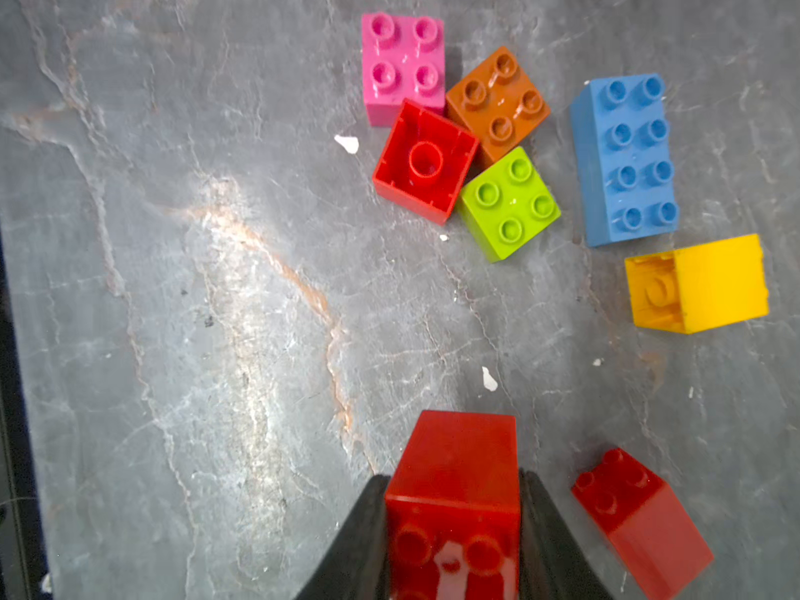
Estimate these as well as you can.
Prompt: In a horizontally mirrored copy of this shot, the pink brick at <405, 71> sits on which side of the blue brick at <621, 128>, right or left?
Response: Right

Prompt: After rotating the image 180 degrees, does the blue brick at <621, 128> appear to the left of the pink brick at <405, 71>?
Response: Yes

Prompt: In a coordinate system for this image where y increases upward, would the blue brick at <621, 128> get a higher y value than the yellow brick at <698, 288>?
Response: Yes

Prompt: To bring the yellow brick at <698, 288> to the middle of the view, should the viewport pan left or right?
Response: Right

